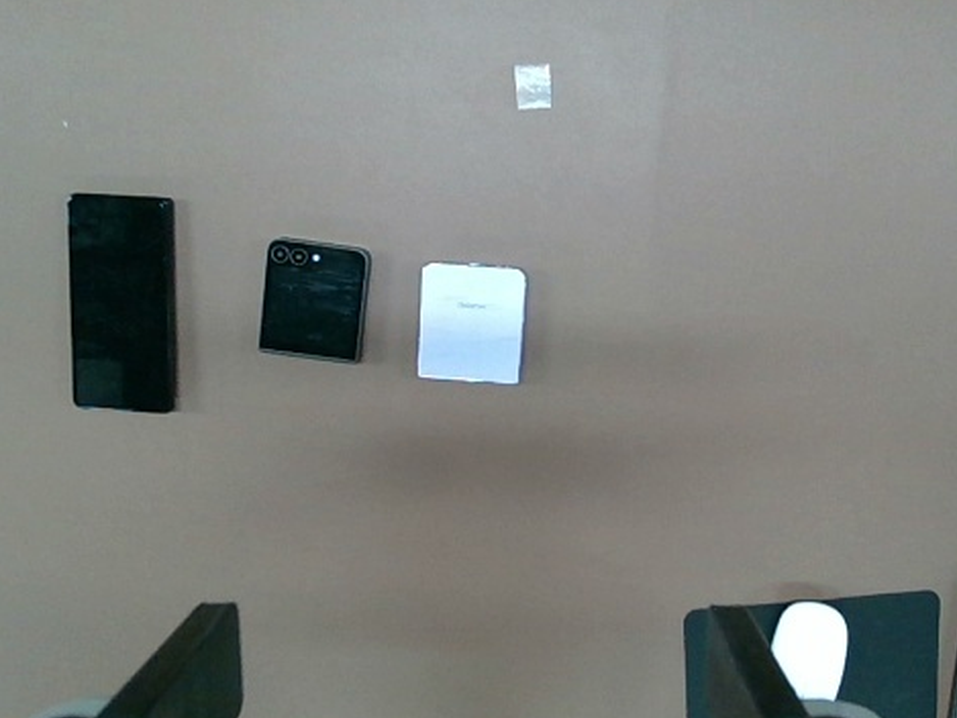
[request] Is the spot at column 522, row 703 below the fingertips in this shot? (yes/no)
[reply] yes
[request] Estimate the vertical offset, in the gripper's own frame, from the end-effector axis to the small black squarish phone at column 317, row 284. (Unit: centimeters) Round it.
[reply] up 6
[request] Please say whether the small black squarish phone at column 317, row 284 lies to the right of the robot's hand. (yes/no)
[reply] no
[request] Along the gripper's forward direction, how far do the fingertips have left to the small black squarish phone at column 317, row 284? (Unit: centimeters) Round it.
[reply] 41
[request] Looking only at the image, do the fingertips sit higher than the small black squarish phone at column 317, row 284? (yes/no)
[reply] no
